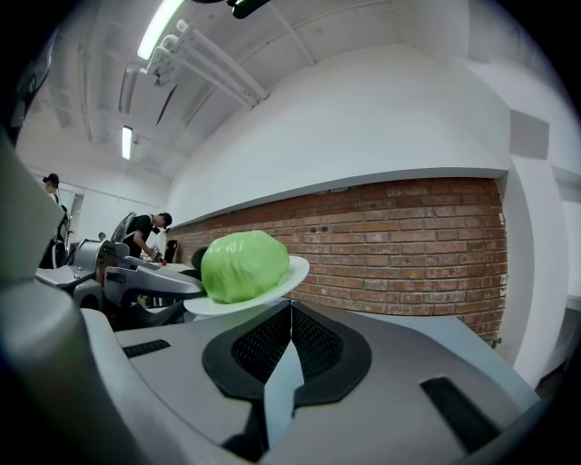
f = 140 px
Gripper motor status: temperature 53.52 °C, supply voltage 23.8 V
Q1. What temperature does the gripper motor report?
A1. 53.52 °C

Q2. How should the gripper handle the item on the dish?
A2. Open the jaws wide, close them gently around its sides, and lift slowly so it doesn't get crushed or roll off.

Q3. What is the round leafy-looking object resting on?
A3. It is resting on a white plate or shallow dish.

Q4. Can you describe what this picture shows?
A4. A wrist camera view shows a black gripper in front of a green cabbage-like object on a white dish, with robot arms, people and a brick wall in the background.

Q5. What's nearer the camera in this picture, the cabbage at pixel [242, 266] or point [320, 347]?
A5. Point [320, 347].

